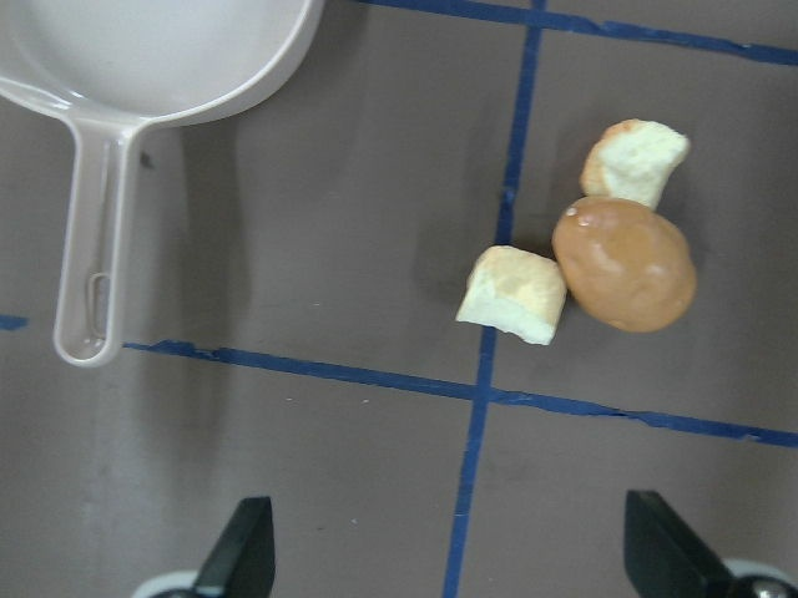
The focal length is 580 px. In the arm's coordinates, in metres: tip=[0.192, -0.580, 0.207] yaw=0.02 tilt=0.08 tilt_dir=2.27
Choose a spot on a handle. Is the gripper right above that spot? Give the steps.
Handle: pixel (87, 335)
Going straight down, the gripper lands at: (439, 375)
Offset right in the image ~ -0.198 m
Offset up in the image ~ 0.034 m
Image right, in the arm's axes = (cos(yaw), sin(yaw)) = (cos(0.02), sin(0.02)) = (1.000, 0.020)
Image up, in the arm's axes = (-sin(yaw), cos(yaw)) = (-0.020, 1.000)
Move = offset right * image right + offset up * image up = -0.198 * (1.000, 0.020) + 0.034 * (-0.020, 1.000) = (-0.199, 0.030) m
New position = tip + move = (0.192, -0.580) + (-0.199, 0.030) = (-0.007, -0.550) m
Distance to move = sqrt((-0.199)**2 + 0.030**2) = 0.201 m
Lined up (within 0.02 m)? 0.201 >= 0.02, so no
